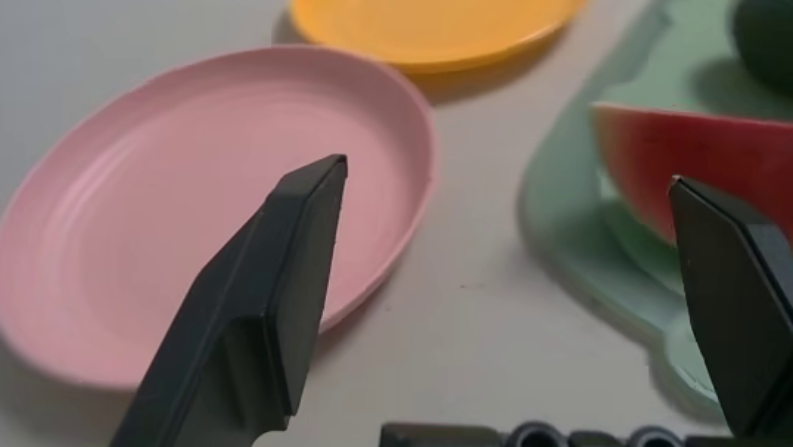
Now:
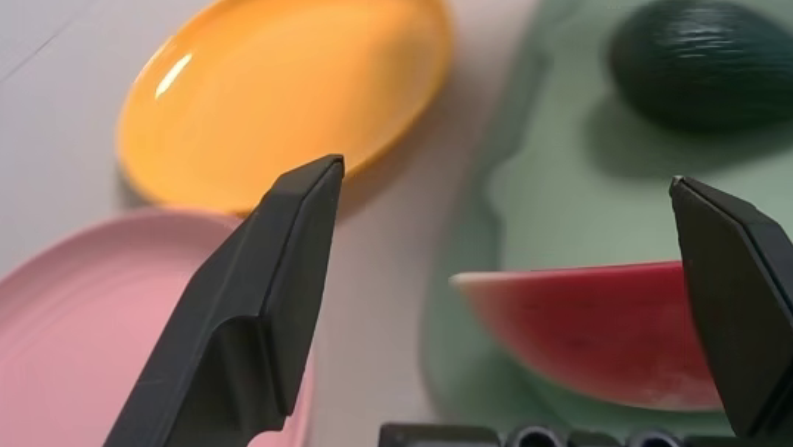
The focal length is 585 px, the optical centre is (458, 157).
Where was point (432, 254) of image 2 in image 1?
[539, 139]
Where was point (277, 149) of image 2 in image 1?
[420, 39]
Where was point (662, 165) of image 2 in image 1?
[758, 119]
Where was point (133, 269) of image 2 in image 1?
[285, 93]
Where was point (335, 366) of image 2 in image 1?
[440, 198]
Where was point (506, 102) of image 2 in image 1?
[626, 47]
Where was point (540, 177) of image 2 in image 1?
hidden
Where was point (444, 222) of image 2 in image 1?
[554, 119]
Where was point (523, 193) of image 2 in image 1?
hidden
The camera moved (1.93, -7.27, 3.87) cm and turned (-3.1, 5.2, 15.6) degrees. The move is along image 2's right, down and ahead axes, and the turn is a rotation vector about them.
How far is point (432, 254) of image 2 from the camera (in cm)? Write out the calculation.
Same point in image 1: (539, 139)
Lens distortion: small
Corrected for the turn = (539, 139) rotated by (3.1, -5.2, -15.6) degrees = (474, 94)
Shift in y = 94 - 254 = -160 px
Pixels from centre = 94 - 157 = -63 px
Depth = (focal length * move down - pixels from centre * move ahead) / shift = (585 * (-7.27) - (-63) * 3.87) / (-160) = (-4252.95 - (-243.81)) / (-160) = -4009.14 / (-160) = 25.1 cm
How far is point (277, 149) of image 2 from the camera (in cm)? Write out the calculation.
Same point in image 1: (420, 39)
Lens distortion: small
Corrected for the turn = (420, 39) rotated by (3.1, -5.2, -15.6) degrees = (330, 27)
Shift in y = 27 - 149 = -122 px
Pixels from centre = 27 - 157 = -130 px
Depth = (focal length * move down - pixels from centre * move ahead) / shift = (585 * (-7.27) - (-130) * 3.87) / (-122) = (-4252.95 - (-503.1)) / (-122) = -3749.85 / (-122) = 30.7 cm
